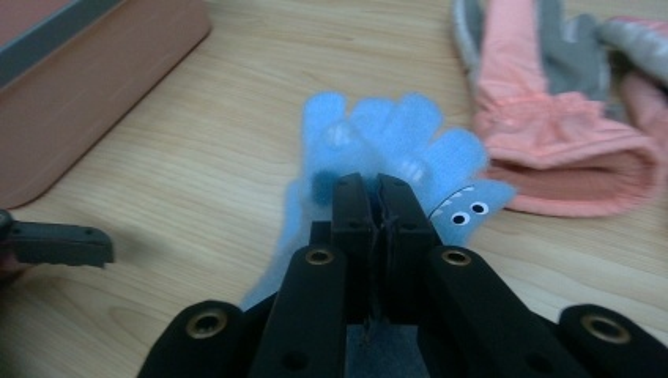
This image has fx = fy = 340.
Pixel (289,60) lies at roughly 31.1cm from the camera.
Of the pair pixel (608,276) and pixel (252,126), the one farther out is pixel (252,126).
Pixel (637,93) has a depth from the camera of 23.1cm.
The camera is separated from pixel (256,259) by 20.9cm.
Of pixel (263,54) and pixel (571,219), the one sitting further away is pixel (263,54).
